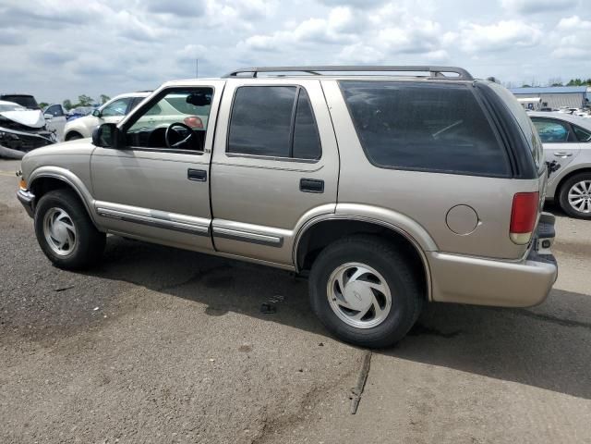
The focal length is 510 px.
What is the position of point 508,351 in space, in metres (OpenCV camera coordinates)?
(1.54, 0.94, 3.68)

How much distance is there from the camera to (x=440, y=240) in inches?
127

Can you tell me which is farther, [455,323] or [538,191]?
[455,323]

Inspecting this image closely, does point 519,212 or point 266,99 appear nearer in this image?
point 519,212

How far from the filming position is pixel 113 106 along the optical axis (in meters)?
12.5

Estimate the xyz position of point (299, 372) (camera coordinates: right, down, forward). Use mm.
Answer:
(27, 991, 3357)

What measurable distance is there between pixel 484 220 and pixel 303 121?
1.42 m

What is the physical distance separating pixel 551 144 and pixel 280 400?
683cm

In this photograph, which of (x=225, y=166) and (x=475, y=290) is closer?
(x=475, y=290)

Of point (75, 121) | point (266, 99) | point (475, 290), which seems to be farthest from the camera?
point (75, 121)

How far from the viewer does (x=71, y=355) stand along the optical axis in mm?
3521

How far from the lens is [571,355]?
3623mm

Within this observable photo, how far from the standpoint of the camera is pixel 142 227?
4.46 metres

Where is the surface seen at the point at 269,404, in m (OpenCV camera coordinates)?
(-0.16, 1.08, 3.01)

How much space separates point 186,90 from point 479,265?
2.75 metres

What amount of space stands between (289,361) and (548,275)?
1.75 m

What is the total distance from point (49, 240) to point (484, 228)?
407 centimetres

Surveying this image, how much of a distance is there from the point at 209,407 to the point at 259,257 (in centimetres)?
130

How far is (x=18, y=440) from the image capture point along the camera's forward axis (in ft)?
8.79

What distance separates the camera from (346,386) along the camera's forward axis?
3.21 meters

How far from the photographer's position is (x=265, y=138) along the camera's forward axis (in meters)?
3.81

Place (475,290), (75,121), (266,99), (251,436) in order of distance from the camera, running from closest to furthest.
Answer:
(251,436), (475,290), (266,99), (75,121)

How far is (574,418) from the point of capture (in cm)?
291
